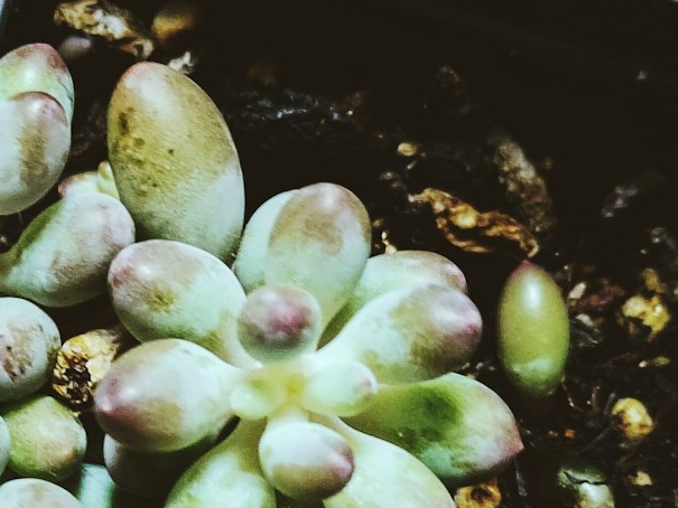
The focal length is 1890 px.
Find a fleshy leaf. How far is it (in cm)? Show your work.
Location: (175, 160)
Edges: (133, 65), (219, 257)
Apparent span = sqrt((219 - 133)^2 + (257 - 65)^2) = 210 px
True span ≈ 1.6 cm
Depth = focal length * true span / apparent span = 1890 * 1.6 / 210 = 14.4 cm
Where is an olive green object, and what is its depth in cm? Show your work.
Location: (533, 330)
Edges: (528, 260), (537, 397)
Apparent span = sqrt((537 - 528)^2 + (397 - 260)^2) = 137 px
True span ≈ 1.1 cm
Depth = focal length * true span / apparent span = 1890 * 1.1 / 137 = 15.2 cm
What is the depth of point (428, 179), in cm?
15.8
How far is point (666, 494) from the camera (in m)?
0.158
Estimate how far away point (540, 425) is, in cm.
15.8
